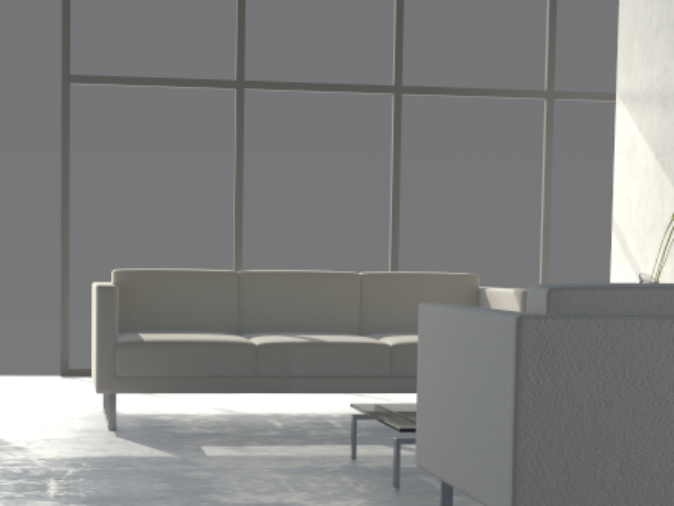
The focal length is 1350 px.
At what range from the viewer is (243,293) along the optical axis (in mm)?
6142

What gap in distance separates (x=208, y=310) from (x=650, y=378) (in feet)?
11.3

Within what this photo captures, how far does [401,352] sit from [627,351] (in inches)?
111

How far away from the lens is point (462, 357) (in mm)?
3207

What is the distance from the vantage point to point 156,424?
567 centimetres

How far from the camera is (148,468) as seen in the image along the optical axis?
175 inches

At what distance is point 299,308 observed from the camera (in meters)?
6.19

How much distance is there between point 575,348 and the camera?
2.86m

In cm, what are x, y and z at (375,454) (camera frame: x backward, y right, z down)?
(-490, 14, 74)

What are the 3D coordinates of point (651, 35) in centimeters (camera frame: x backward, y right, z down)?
(-707, 159, -109)

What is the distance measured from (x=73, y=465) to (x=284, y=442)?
38.2 inches

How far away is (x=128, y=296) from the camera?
6.03 meters

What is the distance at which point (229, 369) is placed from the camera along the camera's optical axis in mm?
5517

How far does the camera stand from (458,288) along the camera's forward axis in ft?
20.8

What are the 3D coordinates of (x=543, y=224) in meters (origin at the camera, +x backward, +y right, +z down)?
(-8.47, 1.27, -0.17)

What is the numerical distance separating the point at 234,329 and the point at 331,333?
0.45 meters

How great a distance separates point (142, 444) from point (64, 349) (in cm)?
297

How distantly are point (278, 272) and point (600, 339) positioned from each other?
3.41 meters
